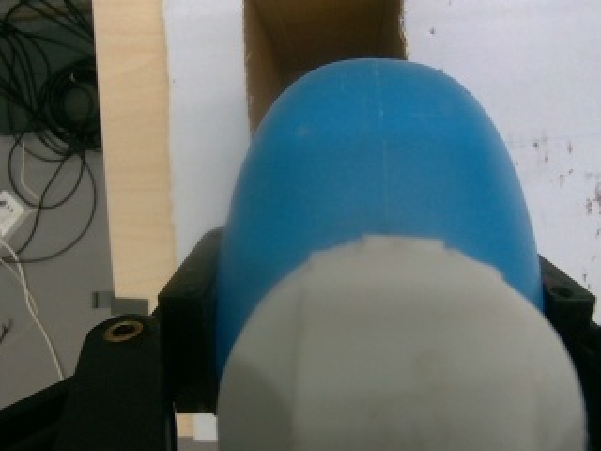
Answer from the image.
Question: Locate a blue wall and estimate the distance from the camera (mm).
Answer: not in this picture

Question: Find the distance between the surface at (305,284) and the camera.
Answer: 67 millimetres

